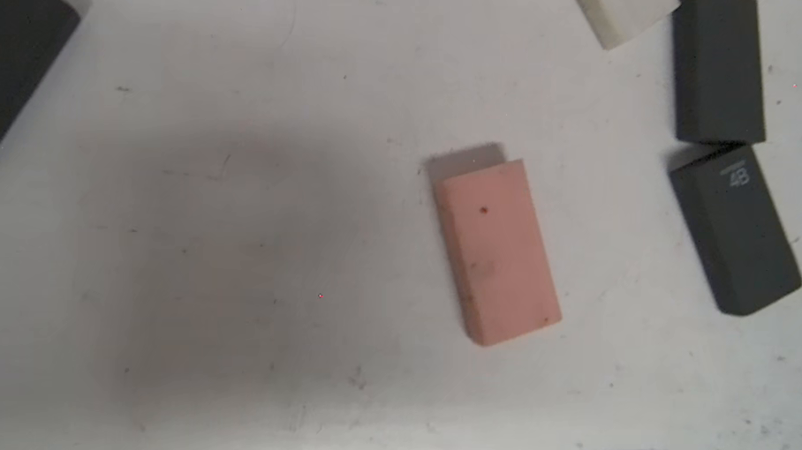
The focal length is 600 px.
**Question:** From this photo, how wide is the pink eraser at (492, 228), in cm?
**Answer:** 2.6 centimeters

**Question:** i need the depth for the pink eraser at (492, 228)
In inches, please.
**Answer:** 6.4 inches

